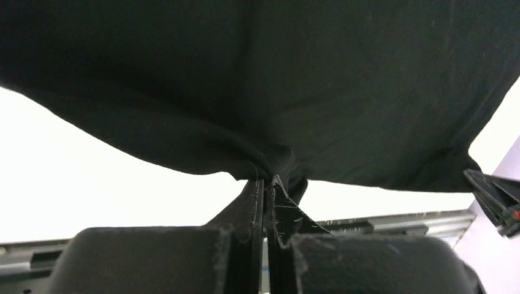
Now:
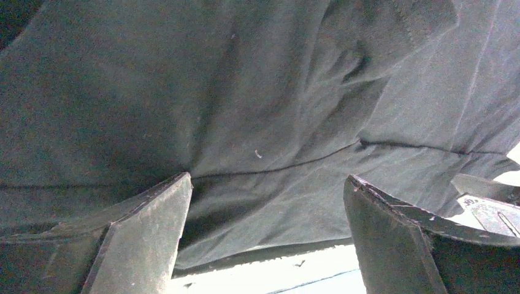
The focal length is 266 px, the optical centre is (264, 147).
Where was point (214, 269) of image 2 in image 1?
hidden
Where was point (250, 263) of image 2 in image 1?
hidden
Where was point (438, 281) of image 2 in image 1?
on the gripper
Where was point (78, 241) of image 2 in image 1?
on the gripper
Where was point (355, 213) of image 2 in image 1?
on the gripper
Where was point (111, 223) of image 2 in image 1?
on the gripper
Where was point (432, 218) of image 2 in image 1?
on the gripper
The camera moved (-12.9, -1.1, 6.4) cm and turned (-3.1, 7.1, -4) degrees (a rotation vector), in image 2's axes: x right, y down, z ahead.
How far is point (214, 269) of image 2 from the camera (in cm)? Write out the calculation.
Same point in image 1: hidden, so can't triangulate
Estimated depth: about 21.8 cm
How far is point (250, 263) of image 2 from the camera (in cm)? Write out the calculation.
Same point in image 1: hidden, so can't triangulate
Estimated depth: about 24.0 cm
